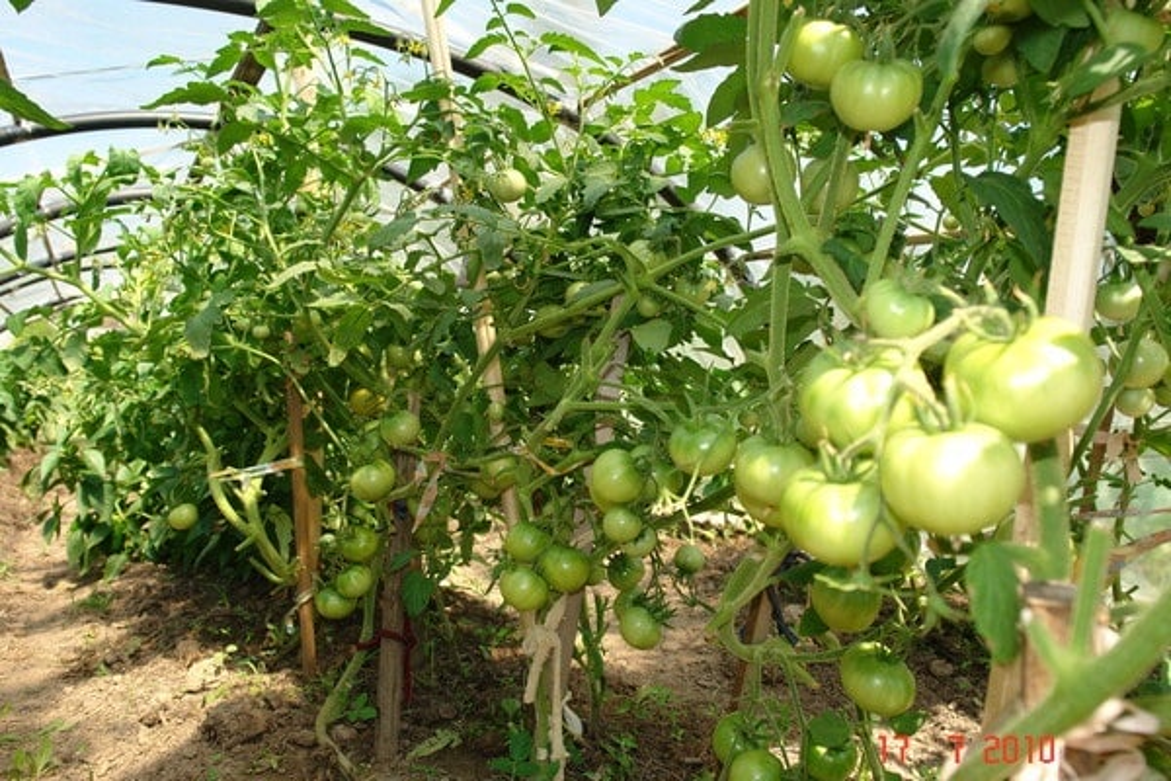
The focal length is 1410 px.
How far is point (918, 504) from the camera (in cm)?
70.0
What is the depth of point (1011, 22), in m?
0.971
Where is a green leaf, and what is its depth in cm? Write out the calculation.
Position in the image: (994, 600)
Endpoints: (986, 543), (1004, 662)
Span in pixels = √((1004 − 986)² + (662 − 543)²) = 120 px
Actual span ≈ 6.1 cm
Distance = focal length × actual span / span in pixels = 1410 × 6.1 / 120 = 71.7 cm
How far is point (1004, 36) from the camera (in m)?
0.981
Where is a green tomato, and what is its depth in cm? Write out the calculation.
Position in the image: (1027, 377)
Endpoints: (945, 379), (1103, 375)
Span in pixels = √((1103 − 945)² + (379 − 375)²) = 158 px
Actual span ≈ 7.8 cm
Distance = focal length × actual span / span in pixels = 1410 × 7.8 / 158 = 69.6 cm
